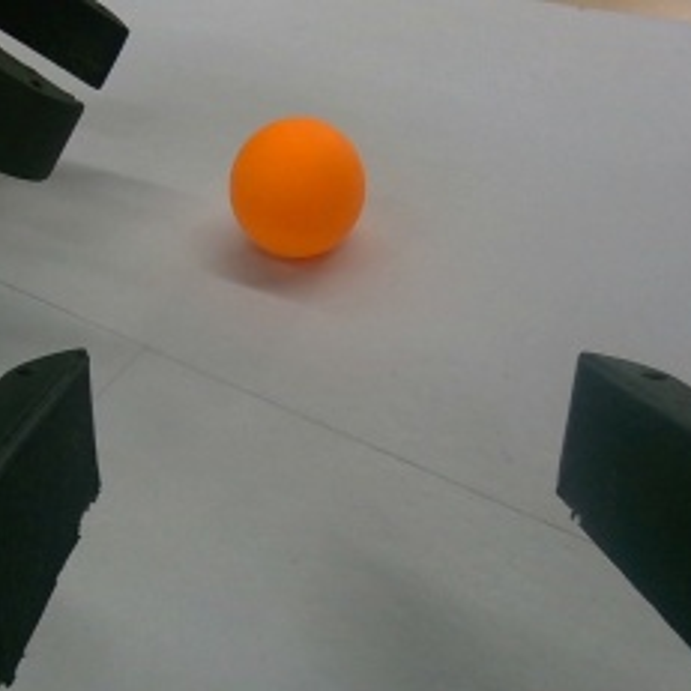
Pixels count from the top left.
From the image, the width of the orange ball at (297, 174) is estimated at 3.7 centimeters.
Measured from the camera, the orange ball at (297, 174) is 17.5 centimeters away.
